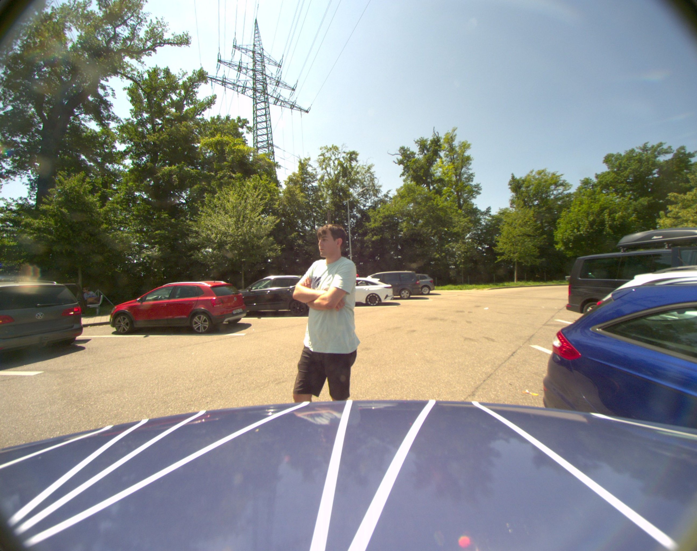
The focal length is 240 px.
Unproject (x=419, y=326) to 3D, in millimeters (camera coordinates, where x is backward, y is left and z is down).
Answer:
(-7708, -2184, 1516)

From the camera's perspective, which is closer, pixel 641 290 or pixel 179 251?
pixel 641 290

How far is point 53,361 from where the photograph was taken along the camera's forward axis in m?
5.29

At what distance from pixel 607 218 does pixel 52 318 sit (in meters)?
36.2

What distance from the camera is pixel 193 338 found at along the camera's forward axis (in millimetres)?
6812

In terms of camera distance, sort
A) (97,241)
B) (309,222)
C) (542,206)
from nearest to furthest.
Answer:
(97,241) < (309,222) < (542,206)

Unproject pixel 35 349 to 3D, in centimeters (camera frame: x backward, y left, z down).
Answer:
(-508, 652, 148)

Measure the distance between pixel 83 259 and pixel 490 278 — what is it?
40.1 meters

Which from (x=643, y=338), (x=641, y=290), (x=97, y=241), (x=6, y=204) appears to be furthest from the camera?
(x=6, y=204)

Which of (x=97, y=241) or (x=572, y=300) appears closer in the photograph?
(x=572, y=300)

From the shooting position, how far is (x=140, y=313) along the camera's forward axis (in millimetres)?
6992

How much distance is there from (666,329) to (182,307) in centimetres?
849

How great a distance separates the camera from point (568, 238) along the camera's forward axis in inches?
1002

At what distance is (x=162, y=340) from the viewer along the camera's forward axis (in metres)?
6.83

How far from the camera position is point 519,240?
26.9 m

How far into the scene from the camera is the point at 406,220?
28.9 metres

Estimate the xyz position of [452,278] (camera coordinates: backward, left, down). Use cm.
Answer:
(-3324, -1391, 2)

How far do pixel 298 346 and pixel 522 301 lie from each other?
1481 cm

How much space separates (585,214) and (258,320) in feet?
107

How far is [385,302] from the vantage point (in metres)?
11.9

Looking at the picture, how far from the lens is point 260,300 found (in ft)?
31.3

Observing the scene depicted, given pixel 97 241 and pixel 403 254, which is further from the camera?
pixel 403 254

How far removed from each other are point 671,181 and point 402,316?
7001 centimetres
